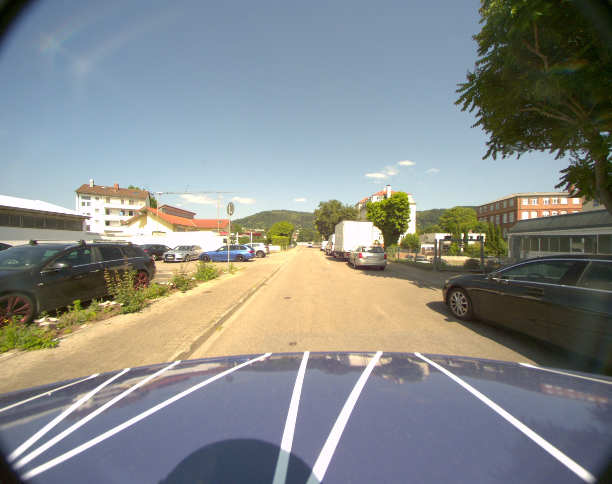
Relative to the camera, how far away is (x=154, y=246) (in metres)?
18.5

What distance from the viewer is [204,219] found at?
5209 cm

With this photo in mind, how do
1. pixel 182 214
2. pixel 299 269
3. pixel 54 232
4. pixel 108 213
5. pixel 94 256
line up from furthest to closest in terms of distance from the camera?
pixel 108 213, pixel 182 214, pixel 54 232, pixel 299 269, pixel 94 256

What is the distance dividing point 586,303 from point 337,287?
665 cm

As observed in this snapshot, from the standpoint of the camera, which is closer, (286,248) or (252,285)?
(252,285)

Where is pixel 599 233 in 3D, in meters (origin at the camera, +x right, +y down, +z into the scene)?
(29.81, -1.08, 21.95)

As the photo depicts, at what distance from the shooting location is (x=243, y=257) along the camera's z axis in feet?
56.7

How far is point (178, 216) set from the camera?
47.4 m

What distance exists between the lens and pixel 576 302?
2.58 metres

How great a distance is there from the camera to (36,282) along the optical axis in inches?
154

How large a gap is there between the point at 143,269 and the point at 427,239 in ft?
241

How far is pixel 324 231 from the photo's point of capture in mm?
59764

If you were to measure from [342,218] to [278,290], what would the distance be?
3373 cm

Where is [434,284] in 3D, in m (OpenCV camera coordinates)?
(6.04, 1.88, 10.18)

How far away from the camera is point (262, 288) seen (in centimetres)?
793

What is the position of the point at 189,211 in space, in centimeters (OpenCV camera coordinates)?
(-2823, -791, 5140)

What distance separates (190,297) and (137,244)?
851 inches

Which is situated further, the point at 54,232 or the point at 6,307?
the point at 54,232

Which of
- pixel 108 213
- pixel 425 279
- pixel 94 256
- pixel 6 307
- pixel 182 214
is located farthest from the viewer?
pixel 108 213

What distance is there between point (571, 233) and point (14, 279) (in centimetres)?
4103

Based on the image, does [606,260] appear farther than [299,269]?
Yes

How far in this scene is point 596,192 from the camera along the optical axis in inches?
250

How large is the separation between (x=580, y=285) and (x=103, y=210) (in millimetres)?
72496
